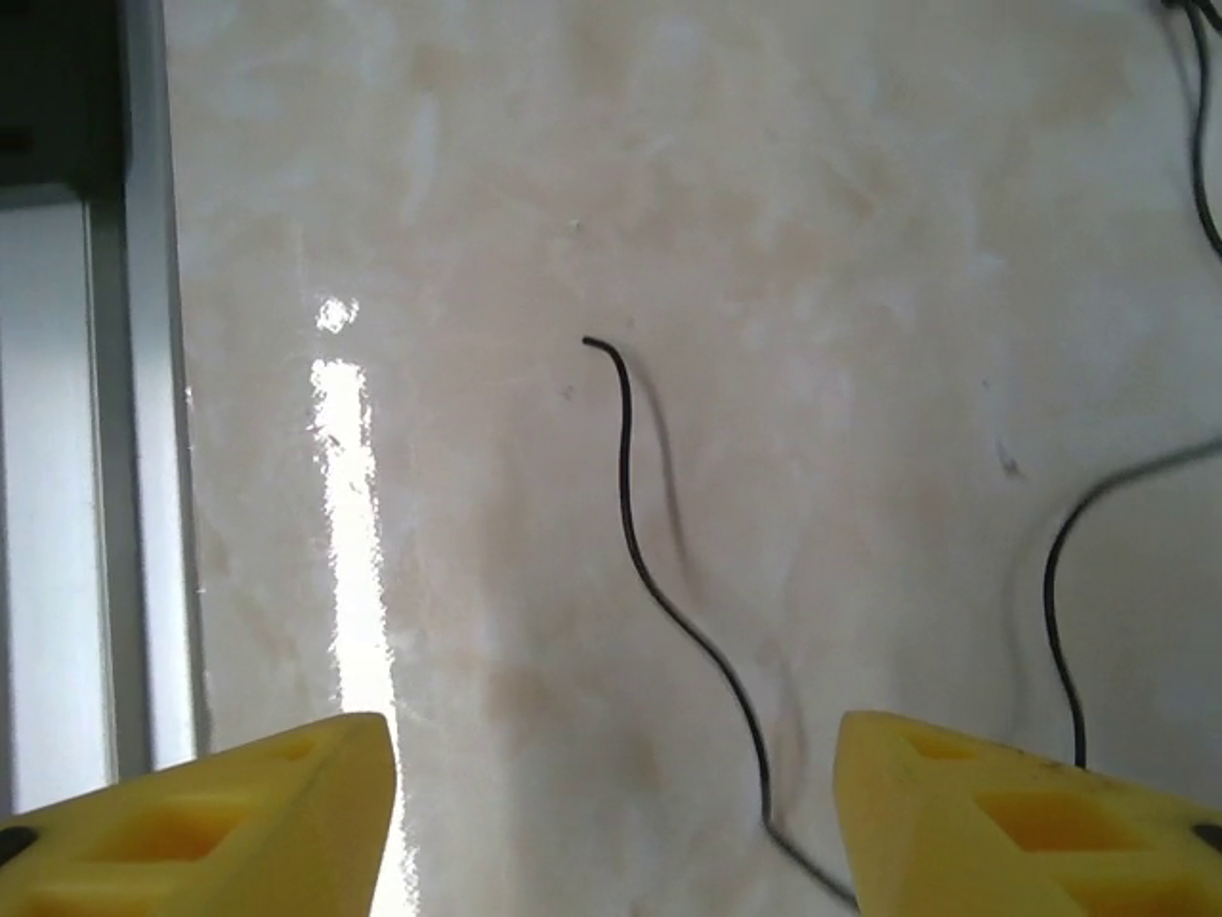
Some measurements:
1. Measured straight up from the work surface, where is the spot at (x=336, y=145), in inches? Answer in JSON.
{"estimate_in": 0.0}
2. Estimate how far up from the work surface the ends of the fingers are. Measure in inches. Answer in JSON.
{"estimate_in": 2.5}
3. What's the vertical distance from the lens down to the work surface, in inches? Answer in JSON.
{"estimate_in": 6.3}
